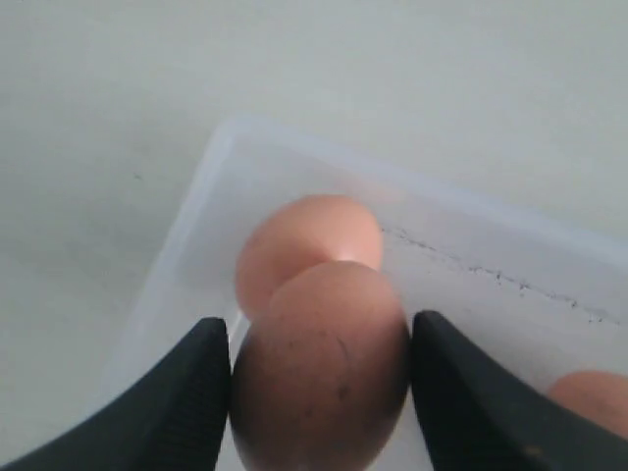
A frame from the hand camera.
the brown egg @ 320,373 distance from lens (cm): 10.1
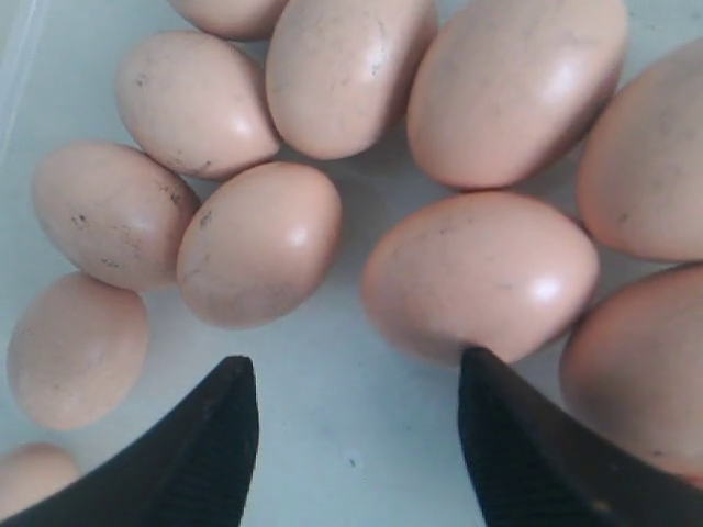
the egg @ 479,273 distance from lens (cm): 11.7
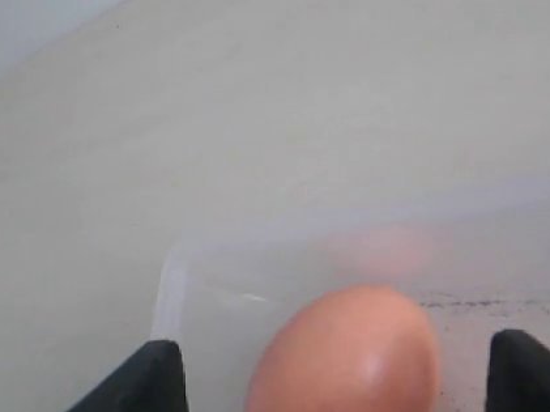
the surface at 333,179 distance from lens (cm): 23.8
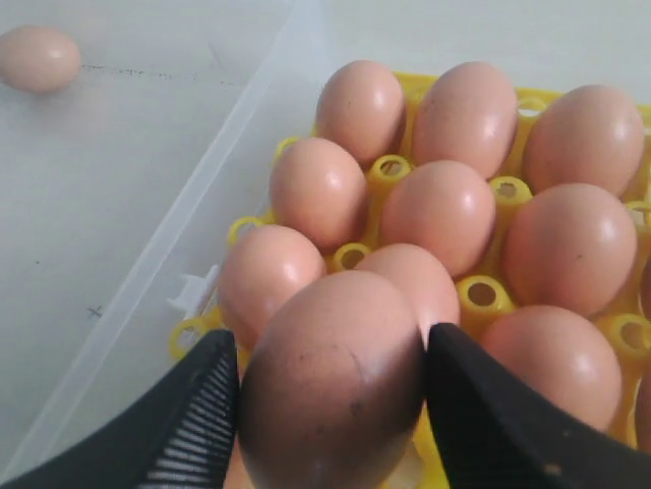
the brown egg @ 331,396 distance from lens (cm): 10.0
